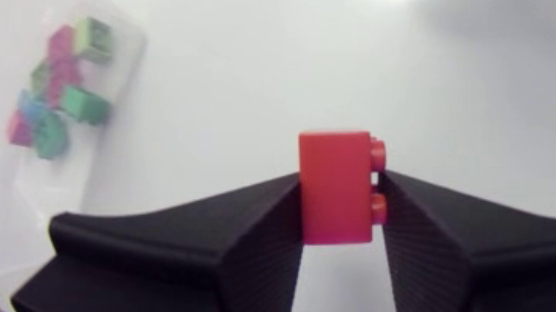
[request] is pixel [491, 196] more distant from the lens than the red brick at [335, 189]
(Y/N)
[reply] Y
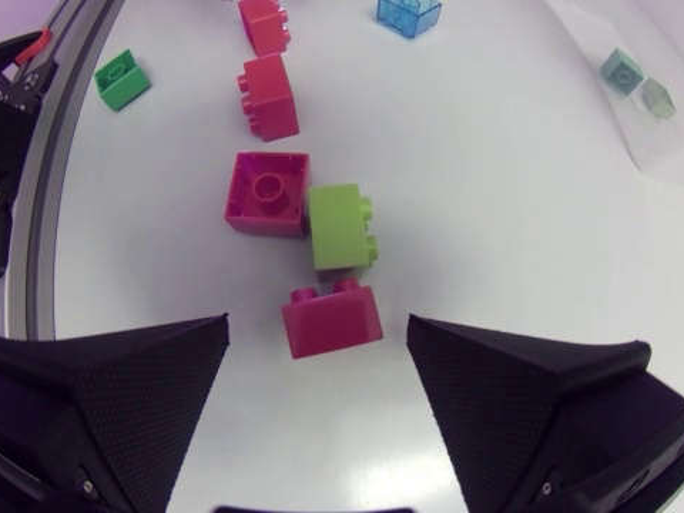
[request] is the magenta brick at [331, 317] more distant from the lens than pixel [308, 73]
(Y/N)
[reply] N
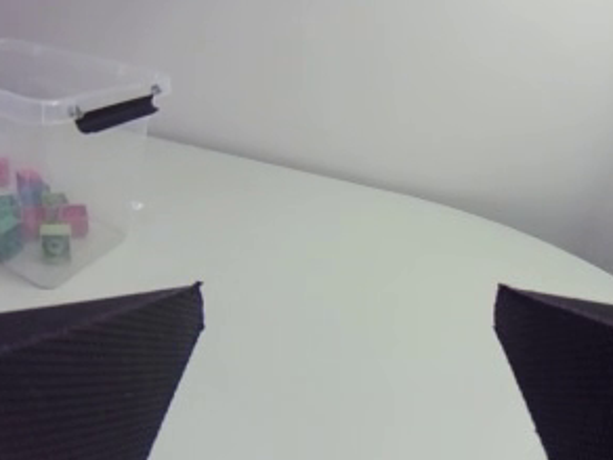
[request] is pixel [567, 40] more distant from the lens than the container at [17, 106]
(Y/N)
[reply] Y
